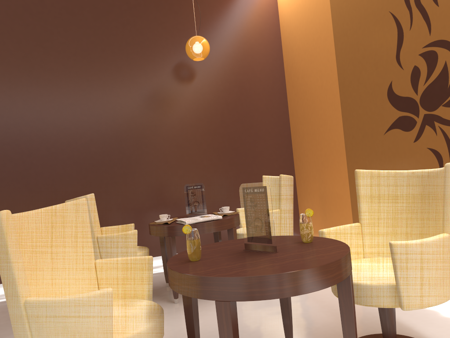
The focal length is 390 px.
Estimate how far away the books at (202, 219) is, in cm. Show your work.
Edge pixels: (176, 222), (222, 216)
Real size ≈ 41.0 cm
Apparent size = √((222 − 176)² + (222 − 216)²) = 46 px
Distance = focal length × real size / apparent size = 390 × 41.0 / 46 = 347.6 cm
